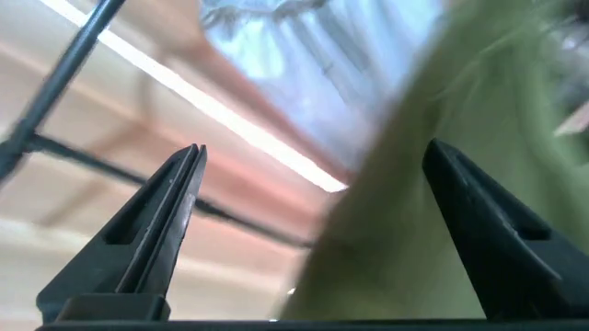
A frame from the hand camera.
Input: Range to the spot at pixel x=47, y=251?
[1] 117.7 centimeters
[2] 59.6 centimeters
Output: [2]
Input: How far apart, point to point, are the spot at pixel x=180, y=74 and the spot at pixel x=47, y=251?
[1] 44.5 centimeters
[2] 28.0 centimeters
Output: [1]
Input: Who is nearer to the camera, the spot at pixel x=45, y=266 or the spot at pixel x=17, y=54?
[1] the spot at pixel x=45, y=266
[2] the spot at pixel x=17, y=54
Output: [2]
